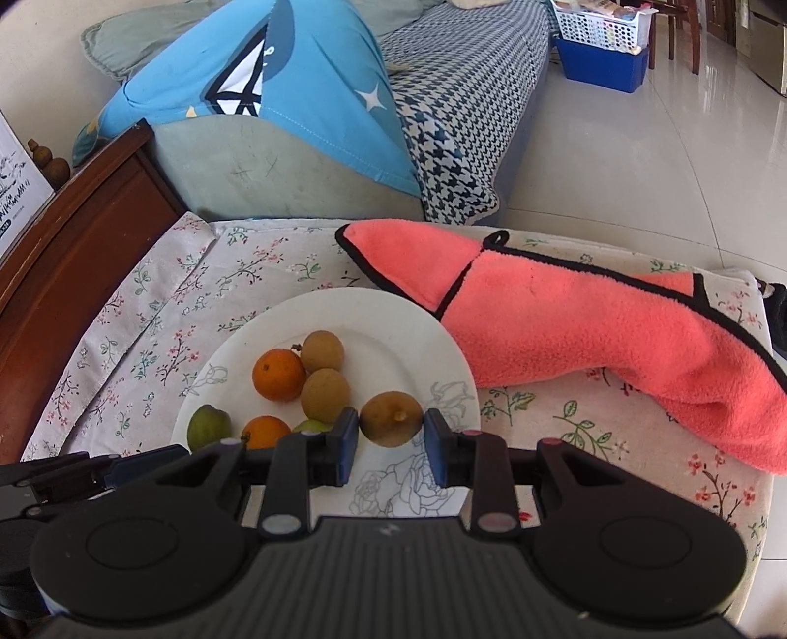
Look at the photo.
Can the hand, opened 0.5 inches, get around the brown fruit at <392, 416>? Yes or no?
No.

Is it the pink plush towel at <526, 316> or the brown fruit at <392, 416> that's farther from the camera?
The pink plush towel.

I'd like the distance from the camera to the white plate at <397, 347>.
8.4 inches.

